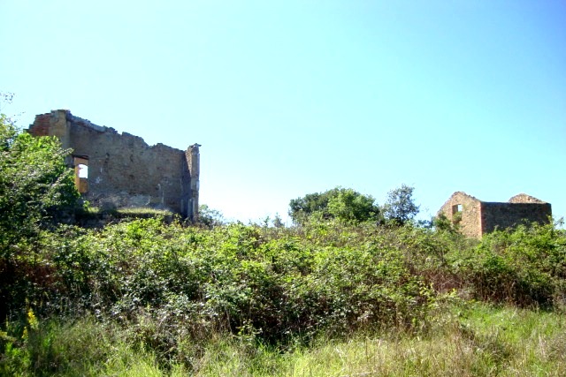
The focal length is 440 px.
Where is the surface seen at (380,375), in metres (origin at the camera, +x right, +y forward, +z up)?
(0.93, 4.18, -1.79)

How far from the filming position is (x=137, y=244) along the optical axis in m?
7.11

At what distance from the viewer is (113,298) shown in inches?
237

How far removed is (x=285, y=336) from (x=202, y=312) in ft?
3.58

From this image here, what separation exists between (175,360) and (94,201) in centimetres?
1225

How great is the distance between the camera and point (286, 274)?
21.7 ft

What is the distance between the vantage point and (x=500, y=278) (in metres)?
8.67

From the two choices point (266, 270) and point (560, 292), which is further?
point (560, 292)

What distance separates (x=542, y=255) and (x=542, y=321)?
11.4 feet

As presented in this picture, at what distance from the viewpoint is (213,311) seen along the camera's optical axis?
5328 mm

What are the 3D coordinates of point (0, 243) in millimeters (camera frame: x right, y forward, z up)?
(-4013, 6219, -779)

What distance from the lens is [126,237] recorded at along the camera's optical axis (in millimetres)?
7363

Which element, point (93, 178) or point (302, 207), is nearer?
point (93, 178)

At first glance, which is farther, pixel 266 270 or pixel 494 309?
pixel 494 309

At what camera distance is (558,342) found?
5.07 metres

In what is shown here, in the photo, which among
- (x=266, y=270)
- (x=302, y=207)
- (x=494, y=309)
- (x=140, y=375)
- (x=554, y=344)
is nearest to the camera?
(x=140, y=375)

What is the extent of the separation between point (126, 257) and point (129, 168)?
45.8ft

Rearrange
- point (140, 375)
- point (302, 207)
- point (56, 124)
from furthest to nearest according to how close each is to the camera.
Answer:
point (302, 207) > point (56, 124) > point (140, 375)

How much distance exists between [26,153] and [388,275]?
20.9 feet

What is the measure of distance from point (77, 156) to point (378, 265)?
15.4 metres

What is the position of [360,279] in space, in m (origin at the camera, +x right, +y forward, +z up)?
(1.14, 6.43, -1.34)

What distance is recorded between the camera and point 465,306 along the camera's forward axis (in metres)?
6.82

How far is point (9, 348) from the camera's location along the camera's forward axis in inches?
175
